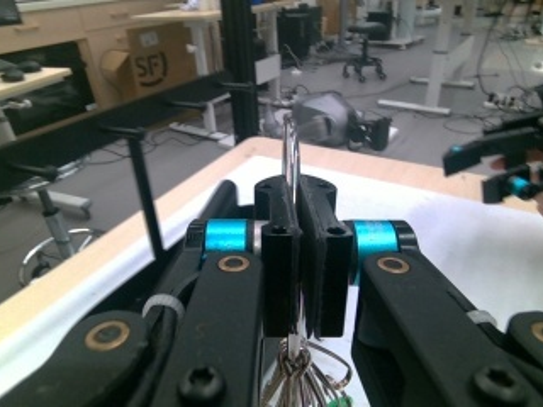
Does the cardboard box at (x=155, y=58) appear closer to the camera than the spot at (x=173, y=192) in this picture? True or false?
False.
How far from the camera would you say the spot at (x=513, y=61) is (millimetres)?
3366 mm.
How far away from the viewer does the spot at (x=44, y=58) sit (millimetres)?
2188 mm.
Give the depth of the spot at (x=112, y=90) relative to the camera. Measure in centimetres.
258.1 cm.
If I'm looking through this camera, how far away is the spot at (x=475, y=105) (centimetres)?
260.0 cm.
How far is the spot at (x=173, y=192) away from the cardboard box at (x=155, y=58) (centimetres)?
210.9 cm.
